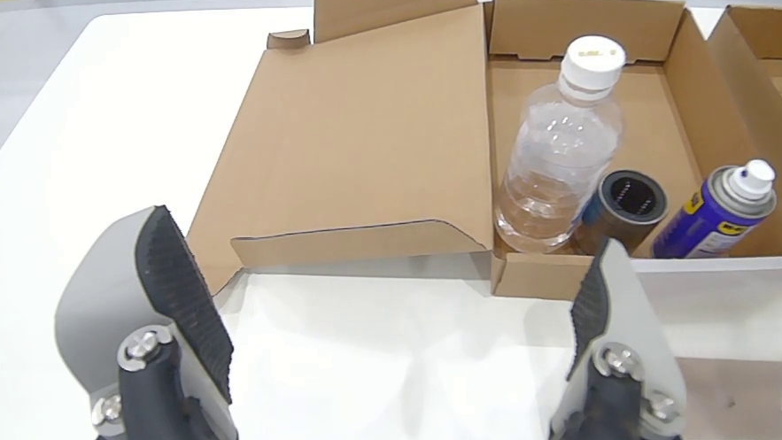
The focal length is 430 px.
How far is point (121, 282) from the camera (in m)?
0.091
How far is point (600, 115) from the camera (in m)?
0.250
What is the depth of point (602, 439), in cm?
7.1
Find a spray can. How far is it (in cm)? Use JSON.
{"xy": [733, 200], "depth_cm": 27.1}
